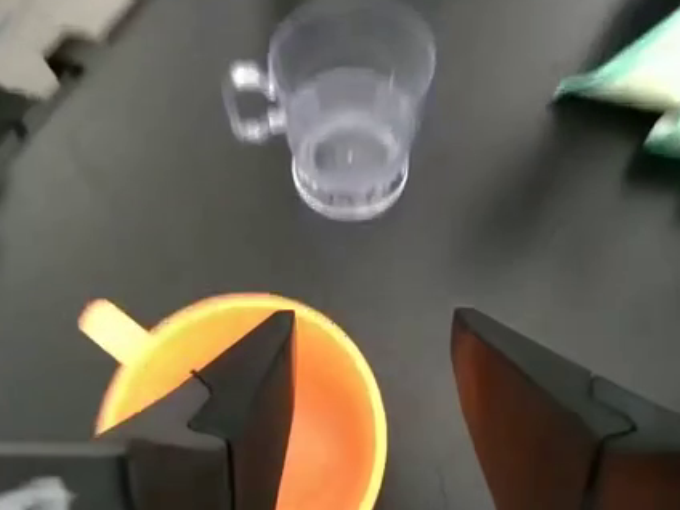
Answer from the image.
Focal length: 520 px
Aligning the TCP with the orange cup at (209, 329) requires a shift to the left.
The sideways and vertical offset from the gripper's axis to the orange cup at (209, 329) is 5.0cm to the left and 3.4cm down.
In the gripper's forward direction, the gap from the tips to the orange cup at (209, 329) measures 5.8cm.
